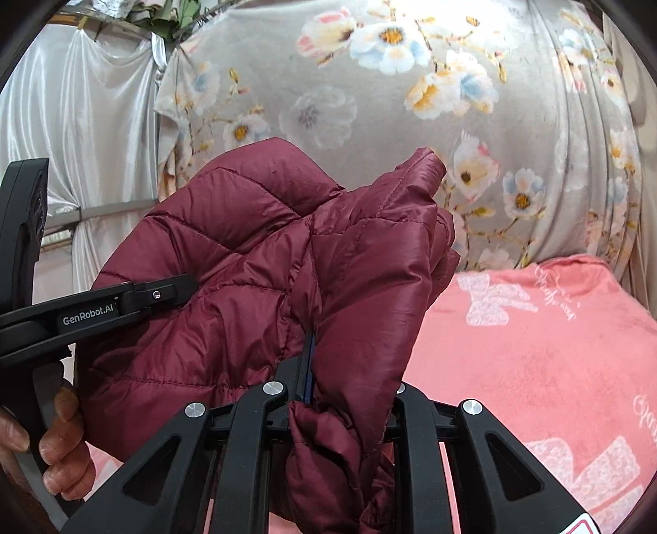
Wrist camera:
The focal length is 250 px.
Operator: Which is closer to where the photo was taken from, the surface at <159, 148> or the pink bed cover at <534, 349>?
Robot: The pink bed cover at <534, 349> is the nearer one.
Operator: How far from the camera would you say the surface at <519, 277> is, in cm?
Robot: Roughly 62.3 cm from the viewpoint.
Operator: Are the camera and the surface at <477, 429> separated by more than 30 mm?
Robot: yes
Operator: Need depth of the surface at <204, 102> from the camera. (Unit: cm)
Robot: It's 61.7 cm away.
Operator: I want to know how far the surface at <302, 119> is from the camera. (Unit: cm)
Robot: Close to 59.1 cm.
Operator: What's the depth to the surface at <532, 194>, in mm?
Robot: Roughly 557 mm.
